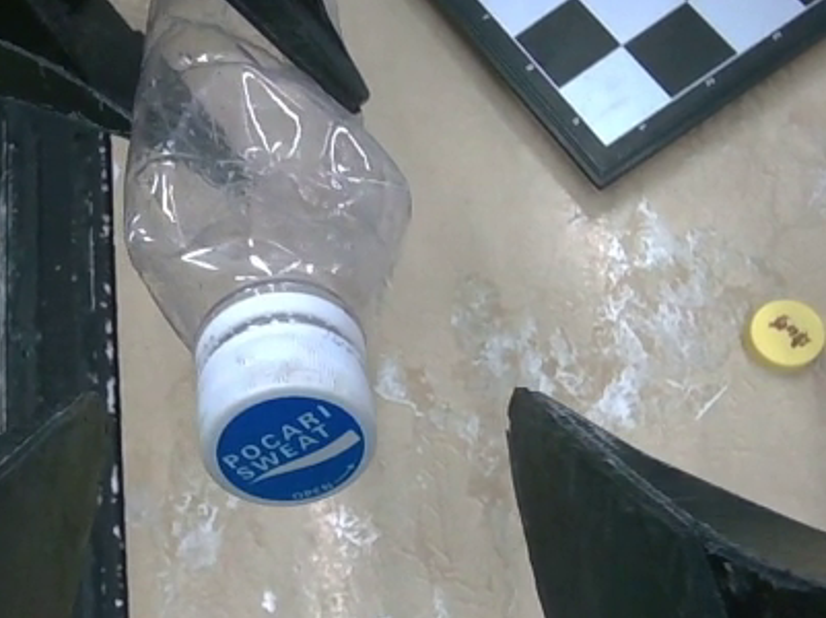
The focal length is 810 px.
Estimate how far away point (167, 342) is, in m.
0.417
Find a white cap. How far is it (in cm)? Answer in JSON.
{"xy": [287, 415], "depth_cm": 12.9}
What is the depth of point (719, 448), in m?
0.343
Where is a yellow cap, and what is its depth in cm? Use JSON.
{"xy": [785, 332], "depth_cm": 33.7}
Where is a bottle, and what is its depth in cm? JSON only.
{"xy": [264, 198], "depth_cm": 16.4}
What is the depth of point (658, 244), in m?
0.369
